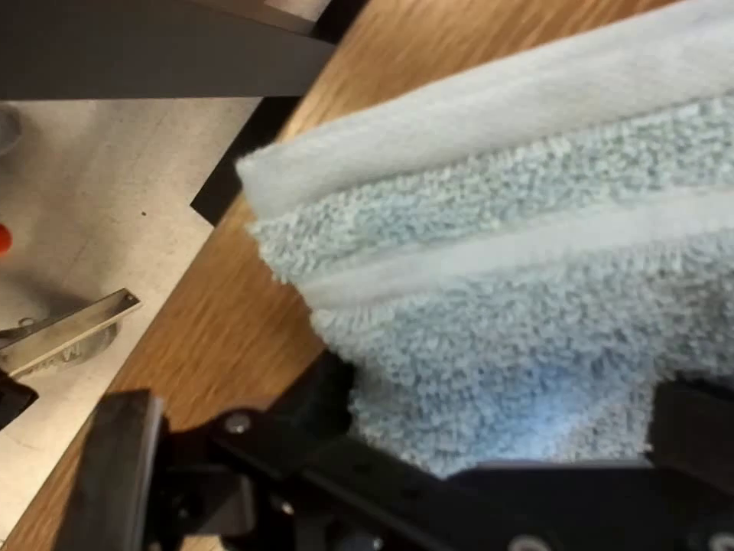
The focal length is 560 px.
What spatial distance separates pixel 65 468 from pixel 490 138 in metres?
0.165

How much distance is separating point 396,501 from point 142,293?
3.006 ft

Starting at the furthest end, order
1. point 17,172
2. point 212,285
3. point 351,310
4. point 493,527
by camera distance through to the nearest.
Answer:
point 17,172, point 212,285, point 351,310, point 493,527

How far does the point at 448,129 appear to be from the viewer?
0.113m

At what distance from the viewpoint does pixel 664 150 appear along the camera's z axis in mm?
103

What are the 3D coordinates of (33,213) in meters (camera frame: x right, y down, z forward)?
(-0.523, -0.097, 0.923)

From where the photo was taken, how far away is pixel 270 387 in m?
0.157

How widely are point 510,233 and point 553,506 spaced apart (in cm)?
5.4

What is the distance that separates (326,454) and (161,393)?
0.092 m

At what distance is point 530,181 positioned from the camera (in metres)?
0.110

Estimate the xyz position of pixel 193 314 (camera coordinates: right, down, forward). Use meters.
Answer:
(-0.047, 0.010, 0.155)

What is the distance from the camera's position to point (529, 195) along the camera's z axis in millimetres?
111

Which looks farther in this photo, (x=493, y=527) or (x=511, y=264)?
(x=511, y=264)

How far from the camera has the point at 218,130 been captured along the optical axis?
2.642 feet

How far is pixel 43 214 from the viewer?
91.9 centimetres

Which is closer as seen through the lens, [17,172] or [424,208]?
[424,208]

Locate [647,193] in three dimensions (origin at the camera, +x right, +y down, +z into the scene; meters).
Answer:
(0.055, -0.016, 0.106)

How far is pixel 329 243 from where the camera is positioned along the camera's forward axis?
0.126 meters

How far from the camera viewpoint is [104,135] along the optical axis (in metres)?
0.853

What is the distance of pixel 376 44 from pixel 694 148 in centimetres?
6.8

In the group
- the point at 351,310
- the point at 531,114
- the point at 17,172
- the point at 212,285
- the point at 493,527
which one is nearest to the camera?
the point at 493,527

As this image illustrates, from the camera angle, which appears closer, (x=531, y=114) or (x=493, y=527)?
(x=493, y=527)

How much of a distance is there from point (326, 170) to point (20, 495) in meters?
1.242
